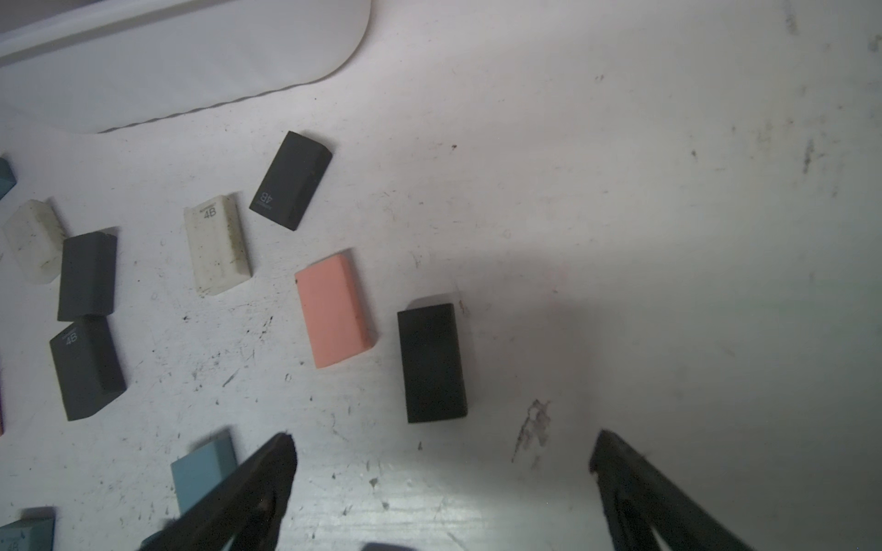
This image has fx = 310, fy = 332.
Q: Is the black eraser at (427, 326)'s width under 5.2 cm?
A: yes
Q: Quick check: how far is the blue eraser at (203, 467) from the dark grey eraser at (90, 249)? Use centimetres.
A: Approximately 13.5 cm.
